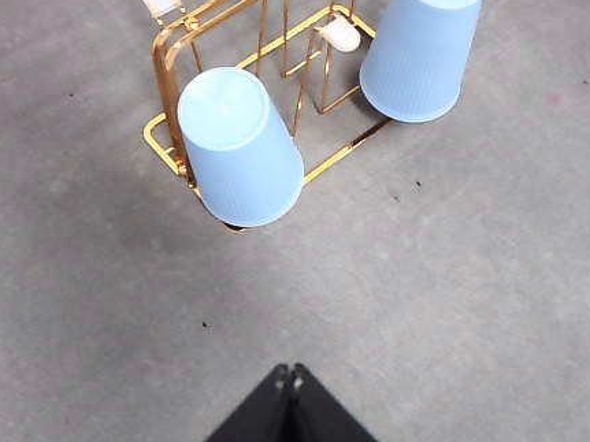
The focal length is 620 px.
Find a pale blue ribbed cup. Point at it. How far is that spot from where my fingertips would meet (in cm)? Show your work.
Where the fingertips would meet: at (289, 384), depth ≈ 13.3 cm
Pale blue ribbed cup: at (411, 73), depth ≈ 46.4 cm
Forward = object depth − fingertip depth = 46.4 − 13.3 = 33.1 cm
Right of the fingertips ≈ 9.1 cm
Down from the fingertips ≈ -16.6 cm
Straight-line distance = √(forward² + right² + down²) = √(33.1² + 9.1² + (-16.6)²) = 38.1 cm
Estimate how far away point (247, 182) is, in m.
0.407
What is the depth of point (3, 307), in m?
0.475
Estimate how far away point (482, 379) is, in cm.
47.2
